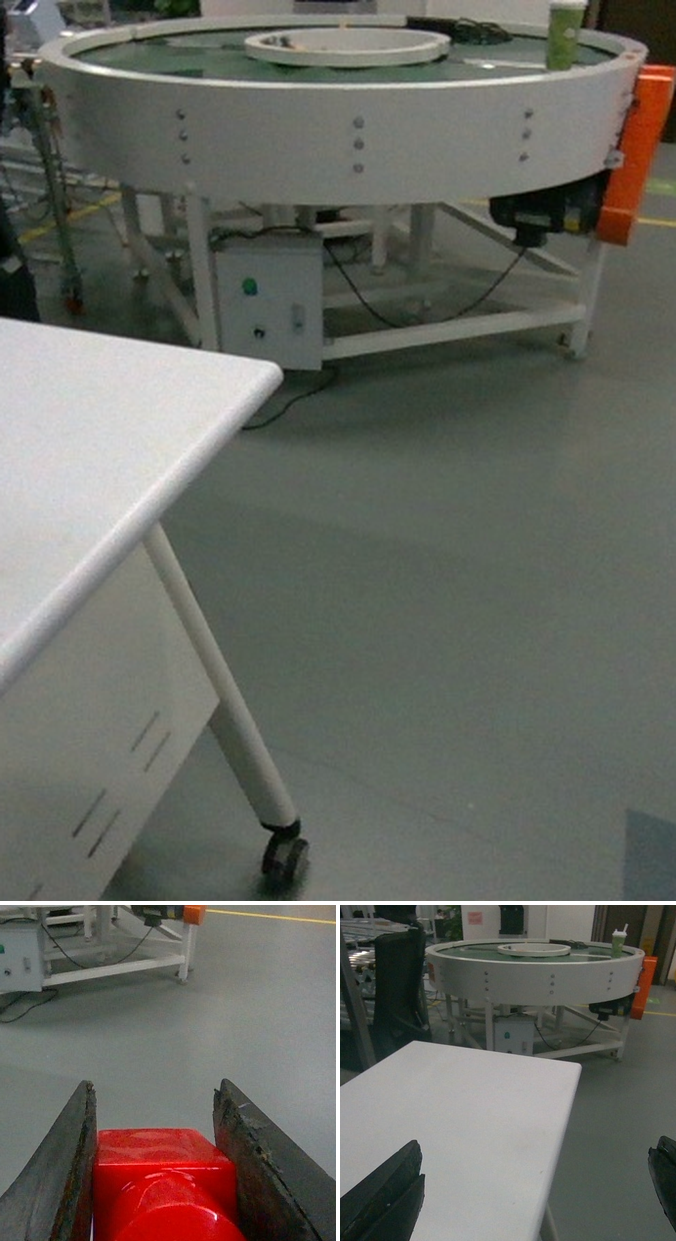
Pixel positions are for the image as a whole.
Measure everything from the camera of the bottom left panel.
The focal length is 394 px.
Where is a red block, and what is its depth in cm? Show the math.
Position in the image: (163, 1179)
Edges: (93, 1186), (236, 1186)
Size in the image = 236 - 93 = 143 px
True size ~ 2.9 cm
Depth = focal length * true size / size in the image = 394 * 2.9 / 143 = 8.0 cm
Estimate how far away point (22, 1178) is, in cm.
6.9
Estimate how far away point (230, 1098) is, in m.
0.093
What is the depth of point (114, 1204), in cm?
7.7
